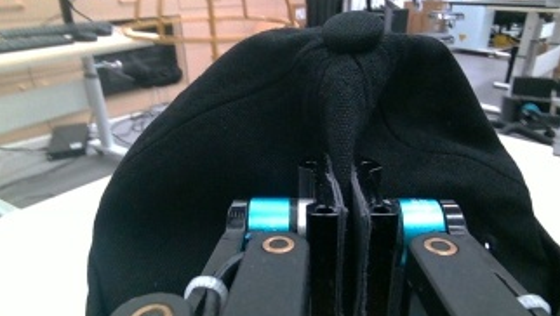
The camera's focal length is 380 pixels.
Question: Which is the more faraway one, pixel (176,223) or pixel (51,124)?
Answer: Pixel (51,124)

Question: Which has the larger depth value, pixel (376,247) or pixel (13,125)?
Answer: Pixel (13,125)

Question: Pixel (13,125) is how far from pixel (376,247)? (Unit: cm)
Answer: 194.5 centimetres

